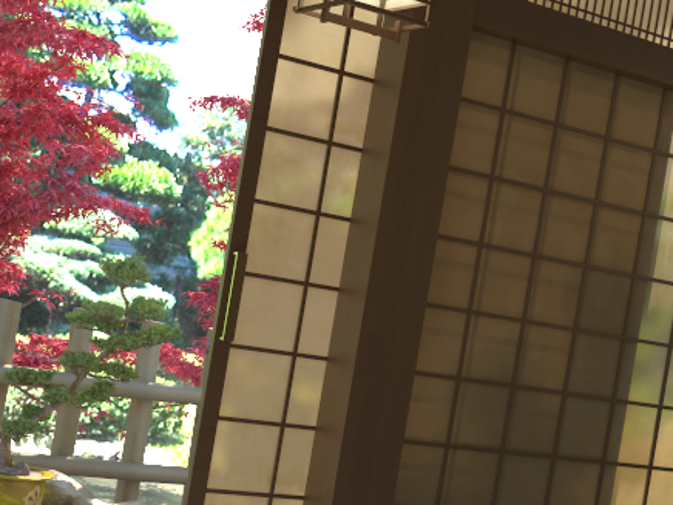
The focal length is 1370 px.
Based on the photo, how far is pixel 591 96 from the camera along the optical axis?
5.25 metres

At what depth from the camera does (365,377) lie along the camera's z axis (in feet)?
15.4

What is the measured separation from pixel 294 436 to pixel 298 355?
286 millimetres

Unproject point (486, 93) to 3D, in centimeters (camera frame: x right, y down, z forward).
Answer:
(55, -58, 500)

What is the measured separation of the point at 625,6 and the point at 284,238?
5.50ft

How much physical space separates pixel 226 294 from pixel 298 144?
1.90ft

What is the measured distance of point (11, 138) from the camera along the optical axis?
25.4 feet

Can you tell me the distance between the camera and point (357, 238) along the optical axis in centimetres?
479

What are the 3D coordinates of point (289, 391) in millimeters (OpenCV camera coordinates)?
(-164, 487, 4777)

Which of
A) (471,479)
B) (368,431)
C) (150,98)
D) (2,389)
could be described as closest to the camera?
(368,431)

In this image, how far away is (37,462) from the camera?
22.6ft

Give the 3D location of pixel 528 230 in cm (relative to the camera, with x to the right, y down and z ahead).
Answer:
(72, -8, 513)

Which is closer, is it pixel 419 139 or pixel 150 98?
pixel 419 139

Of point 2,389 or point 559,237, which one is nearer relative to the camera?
point 559,237

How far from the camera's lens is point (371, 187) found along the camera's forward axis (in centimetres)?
477

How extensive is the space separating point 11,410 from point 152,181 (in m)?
2.10

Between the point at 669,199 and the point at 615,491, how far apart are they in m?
1.19

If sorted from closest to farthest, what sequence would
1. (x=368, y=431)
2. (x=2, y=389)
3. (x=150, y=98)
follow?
(x=368, y=431), (x=2, y=389), (x=150, y=98)

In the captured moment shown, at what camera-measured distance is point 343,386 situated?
471 cm

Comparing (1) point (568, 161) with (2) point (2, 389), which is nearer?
(1) point (568, 161)

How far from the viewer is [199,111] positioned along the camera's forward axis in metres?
11.1

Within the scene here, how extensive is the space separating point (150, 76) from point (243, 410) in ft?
21.8

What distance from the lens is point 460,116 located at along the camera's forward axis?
4.95 meters
